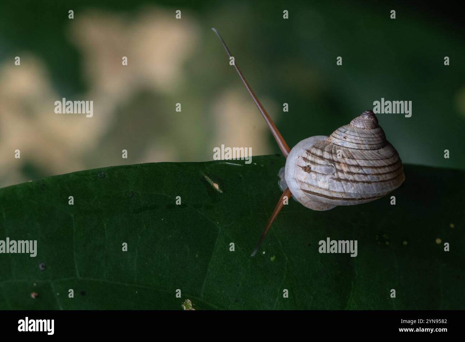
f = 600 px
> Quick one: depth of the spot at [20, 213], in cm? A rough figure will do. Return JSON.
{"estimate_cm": 6}
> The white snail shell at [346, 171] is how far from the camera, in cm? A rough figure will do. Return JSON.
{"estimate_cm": 6}
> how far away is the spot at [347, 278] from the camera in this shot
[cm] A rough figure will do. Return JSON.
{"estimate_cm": 7}
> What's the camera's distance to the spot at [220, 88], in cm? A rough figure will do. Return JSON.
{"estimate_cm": 9}
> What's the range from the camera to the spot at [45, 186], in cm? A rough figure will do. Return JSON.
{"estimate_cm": 6}
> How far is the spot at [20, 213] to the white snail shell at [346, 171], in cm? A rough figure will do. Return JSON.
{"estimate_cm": 3}
